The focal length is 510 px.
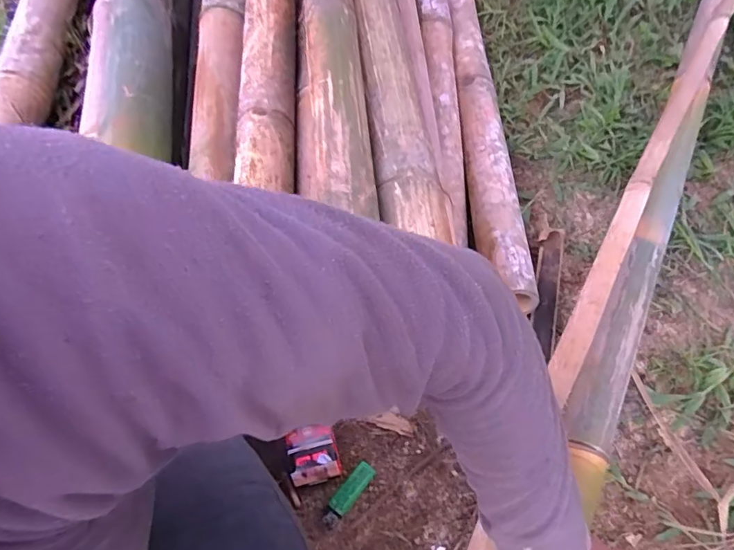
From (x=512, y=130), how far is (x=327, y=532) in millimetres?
707

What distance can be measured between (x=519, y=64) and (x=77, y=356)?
100.8 cm

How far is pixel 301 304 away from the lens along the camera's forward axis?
0.611 ft

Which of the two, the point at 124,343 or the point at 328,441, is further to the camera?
the point at 328,441

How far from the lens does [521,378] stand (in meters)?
0.269

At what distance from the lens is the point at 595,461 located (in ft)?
1.515

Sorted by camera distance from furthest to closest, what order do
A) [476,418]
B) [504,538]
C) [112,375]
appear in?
1. [504,538]
2. [476,418]
3. [112,375]

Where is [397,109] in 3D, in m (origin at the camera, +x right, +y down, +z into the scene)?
(0.039, -0.198, 0.622)

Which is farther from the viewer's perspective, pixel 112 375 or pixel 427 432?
pixel 427 432

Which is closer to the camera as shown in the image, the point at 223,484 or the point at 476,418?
the point at 476,418

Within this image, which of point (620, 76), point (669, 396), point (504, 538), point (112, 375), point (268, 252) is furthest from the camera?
point (620, 76)

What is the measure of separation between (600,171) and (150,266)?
2.704 ft

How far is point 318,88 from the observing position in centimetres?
61.9

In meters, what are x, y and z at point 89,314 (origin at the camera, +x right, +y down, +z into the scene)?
(-0.069, 0.010, 0.135)

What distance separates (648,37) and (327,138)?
0.808 meters

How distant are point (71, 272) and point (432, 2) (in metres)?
0.947

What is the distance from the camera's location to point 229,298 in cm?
16.0

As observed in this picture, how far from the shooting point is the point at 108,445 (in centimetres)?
14.6

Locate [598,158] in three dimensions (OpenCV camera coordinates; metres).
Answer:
(0.386, -0.192, 0.819)

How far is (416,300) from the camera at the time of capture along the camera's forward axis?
0.225 metres

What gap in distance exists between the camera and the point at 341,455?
64.6 cm

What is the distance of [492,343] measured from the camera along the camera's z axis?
0.256m

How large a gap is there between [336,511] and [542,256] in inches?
17.52
